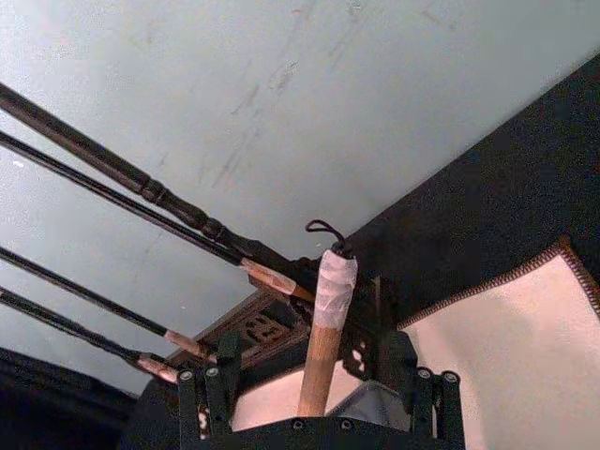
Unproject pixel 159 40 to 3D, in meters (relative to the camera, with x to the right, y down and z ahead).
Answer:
(-0.118, -0.158, 0.313)

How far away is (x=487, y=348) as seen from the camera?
0.212 m

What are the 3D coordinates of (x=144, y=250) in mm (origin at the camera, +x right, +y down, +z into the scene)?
(-220, 36, 528)

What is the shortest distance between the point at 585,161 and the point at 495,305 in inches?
4.08

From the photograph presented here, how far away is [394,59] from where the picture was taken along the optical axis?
0.295 meters

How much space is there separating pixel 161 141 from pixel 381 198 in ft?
0.787

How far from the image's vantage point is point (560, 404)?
17.1cm

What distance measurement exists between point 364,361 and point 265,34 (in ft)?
0.858

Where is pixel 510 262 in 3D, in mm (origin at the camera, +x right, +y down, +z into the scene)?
(135, 23, 232)

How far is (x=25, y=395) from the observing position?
871 mm

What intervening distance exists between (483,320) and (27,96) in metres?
0.456

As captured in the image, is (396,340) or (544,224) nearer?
(396,340)

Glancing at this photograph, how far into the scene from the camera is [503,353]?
0.203 m

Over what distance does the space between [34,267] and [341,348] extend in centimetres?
23.9

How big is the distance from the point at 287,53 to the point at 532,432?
300 millimetres

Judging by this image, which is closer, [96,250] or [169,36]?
[169,36]

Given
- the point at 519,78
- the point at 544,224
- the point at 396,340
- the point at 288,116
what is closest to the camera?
the point at 396,340

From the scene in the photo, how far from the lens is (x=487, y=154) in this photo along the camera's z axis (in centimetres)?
30.4

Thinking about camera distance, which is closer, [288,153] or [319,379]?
[319,379]

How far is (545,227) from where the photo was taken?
22.4 cm

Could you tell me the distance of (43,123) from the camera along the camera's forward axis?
0.623ft

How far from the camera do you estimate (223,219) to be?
0.456 meters

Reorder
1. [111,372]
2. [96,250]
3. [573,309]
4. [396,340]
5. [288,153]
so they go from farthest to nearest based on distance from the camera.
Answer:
[111,372] → [96,250] → [288,153] → [573,309] → [396,340]
